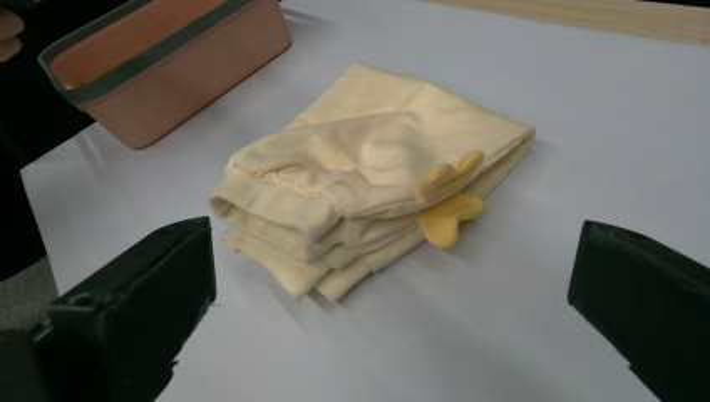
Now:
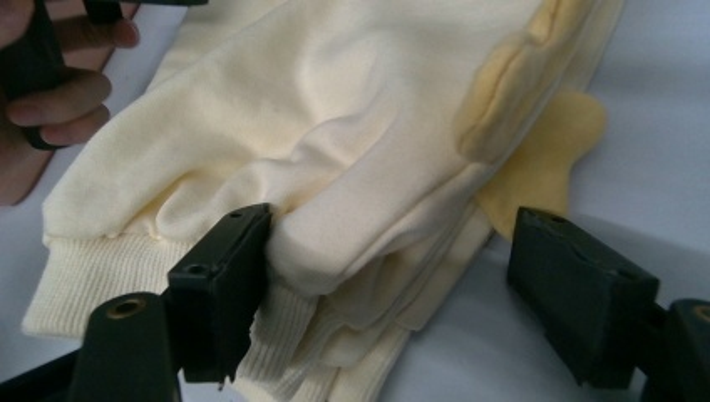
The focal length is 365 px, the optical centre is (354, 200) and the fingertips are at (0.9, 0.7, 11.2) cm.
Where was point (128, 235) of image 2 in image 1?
[263, 176]
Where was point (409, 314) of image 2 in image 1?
[374, 257]
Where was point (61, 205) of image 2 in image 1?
[245, 155]
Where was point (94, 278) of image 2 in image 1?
[243, 189]
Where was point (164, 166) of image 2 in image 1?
[289, 158]
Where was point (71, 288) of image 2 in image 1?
[232, 189]
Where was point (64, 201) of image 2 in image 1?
[247, 155]
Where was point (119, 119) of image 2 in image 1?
[279, 135]
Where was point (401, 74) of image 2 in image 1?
[407, 164]
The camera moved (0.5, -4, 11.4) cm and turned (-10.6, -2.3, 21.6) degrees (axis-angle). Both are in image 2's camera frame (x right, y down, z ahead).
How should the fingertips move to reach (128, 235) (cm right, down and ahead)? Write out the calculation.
Match in image 1: (263, 176)
Lens distortion: small
Corrected for the turn = (263, 176) rotated by (10.6, 2.3, -21.6) degrees = (261, 142)
Disparity in x = 261 - 128 = 133 px
Pixels from centre = 261 - 354 = -93 px
Depth = (focal length * move right - pixels from centre * move ahead) / disparity = (365 * 0.5 - (-93) * 11.4) / 133 = (182.5 - (-1060.2)) / 133 = 1242.7 / 133 = 9.3 cm
Right of the camera = (x - centre x) * depth / focal length = (128 - 354) * 9.3 / 365 = -5.8 cm
Down from the camera = (y - centre y) * depth / focal length = (235 - 200) * 9.3 / 365 = 0.9 cm
From the fingertips = (right, down, depth) - fingertips = (-5.8, 0.9, 9.3) - (0.9, 0.7, 11.2) = (-6.7, 0.2, -1.9) cm
Would the fingertips close on that exact spot? no
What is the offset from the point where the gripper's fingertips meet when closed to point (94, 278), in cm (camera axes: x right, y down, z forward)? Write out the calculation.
Match in image 1: (243, 189)
Lens distortion: small
Corrected for the turn = (243, 189) rotated by (10.6, 2.3, -21.6) degrees = (248, 162)
Disparity in x = 248 - 94 = 154 px
Pixels from centre = 248 - 354 = -106 px
Depth = (focal length * move right - pixels from centre * move ahead) / disparity = (365 * 0.5 - (-106) * 11.4) / 154 = (182.5 - (-1208.4)) / 154 = 1390.9 / 154 = 9.0 cm
Right of the camera = (x - centre x) * depth / focal length = (94 - 354) * 9.0 / 365 = -6.4 cm
Down from the camera = (y - centre y) * depth / focal length = (278 - 200) * 9.0 / 365 = 1.9 cm
From the fingertips = (right, down, depth) - fingertips = (-6.4, 1.9, 9.0) - (0.9, 0.7, 11.2) = (-7.3, 1.2, -2.2) cm
Would the fingertips close on that exact spot? no
